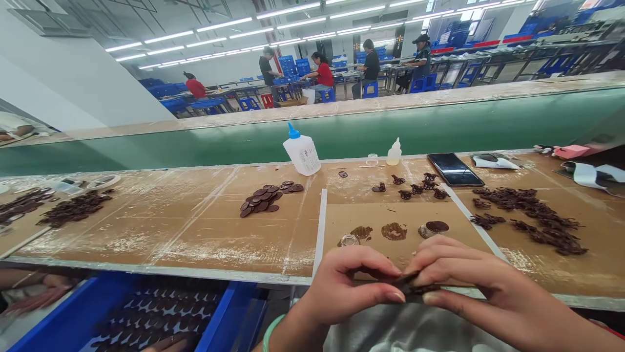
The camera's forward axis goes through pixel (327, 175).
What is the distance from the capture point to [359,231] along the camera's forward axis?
0.315 meters

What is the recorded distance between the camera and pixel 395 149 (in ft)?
1.418

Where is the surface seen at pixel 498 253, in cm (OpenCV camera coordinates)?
(28.3, 17.2, 25.6)

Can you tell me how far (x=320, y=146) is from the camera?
0.688m

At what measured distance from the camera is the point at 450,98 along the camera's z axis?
957mm

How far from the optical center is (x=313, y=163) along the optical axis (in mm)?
463

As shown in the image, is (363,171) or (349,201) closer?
(349,201)

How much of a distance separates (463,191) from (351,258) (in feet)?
1.179

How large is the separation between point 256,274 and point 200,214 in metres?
0.280

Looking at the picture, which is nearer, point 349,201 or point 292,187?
point 349,201

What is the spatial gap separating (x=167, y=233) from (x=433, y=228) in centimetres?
60.5

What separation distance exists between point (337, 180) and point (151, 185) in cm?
71.0

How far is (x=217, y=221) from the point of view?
1.288 ft

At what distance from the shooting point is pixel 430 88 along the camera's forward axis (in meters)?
3.513

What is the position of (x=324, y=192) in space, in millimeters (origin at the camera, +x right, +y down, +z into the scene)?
(-12, 61, 426)

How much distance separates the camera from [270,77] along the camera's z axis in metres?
3.135

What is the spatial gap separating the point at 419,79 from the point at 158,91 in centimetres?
1103.1

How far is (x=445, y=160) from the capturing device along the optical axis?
456mm

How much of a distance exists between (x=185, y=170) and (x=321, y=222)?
2.233 feet

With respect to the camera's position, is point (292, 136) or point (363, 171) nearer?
point (292, 136)

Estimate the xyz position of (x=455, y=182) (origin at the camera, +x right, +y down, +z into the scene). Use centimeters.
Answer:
(31.9, 2.2, 38.9)
